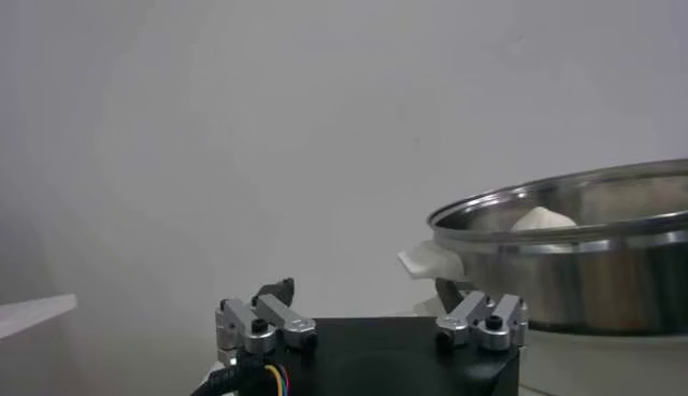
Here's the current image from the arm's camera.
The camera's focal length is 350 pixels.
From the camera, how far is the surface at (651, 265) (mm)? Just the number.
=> 207
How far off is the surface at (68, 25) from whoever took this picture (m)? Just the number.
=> 0.64
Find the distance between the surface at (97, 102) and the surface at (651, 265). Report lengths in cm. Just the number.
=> 81
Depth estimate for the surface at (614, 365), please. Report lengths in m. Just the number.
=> 0.23
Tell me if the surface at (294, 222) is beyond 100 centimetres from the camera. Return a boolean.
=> false
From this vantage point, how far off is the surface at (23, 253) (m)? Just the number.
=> 0.68
